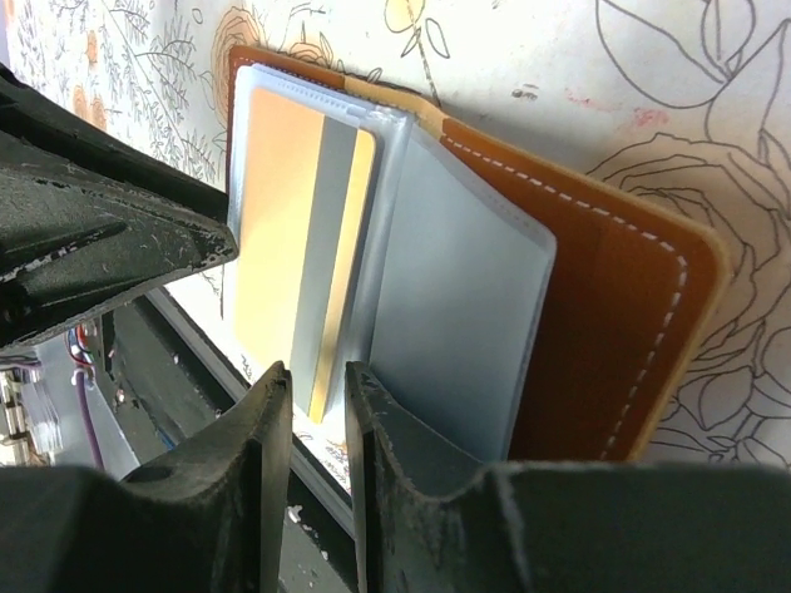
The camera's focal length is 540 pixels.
(1) You're trying to reach the wallet near x=642, y=265. Move left or right? Reply in plain English.
Solution: It's right for the wallet near x=642, y=265.
(2) what depth is the wallet near x=642, y=265 at
Reply in plain English.
Solution: It's 84mm away.
